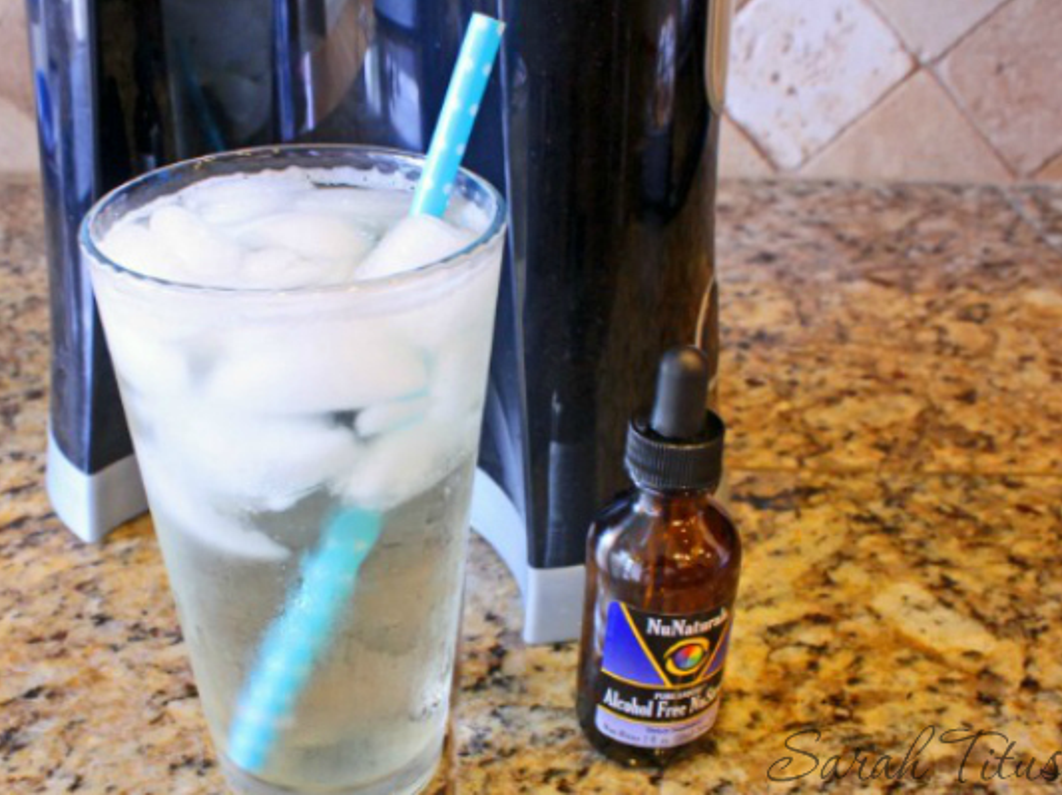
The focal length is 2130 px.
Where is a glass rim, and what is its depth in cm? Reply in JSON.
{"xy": [295, 291], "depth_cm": 37.6}
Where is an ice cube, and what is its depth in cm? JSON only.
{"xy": [315, 369], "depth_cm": 38.5}
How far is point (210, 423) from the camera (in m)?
0.396
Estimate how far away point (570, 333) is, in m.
0.463
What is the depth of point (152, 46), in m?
0.485
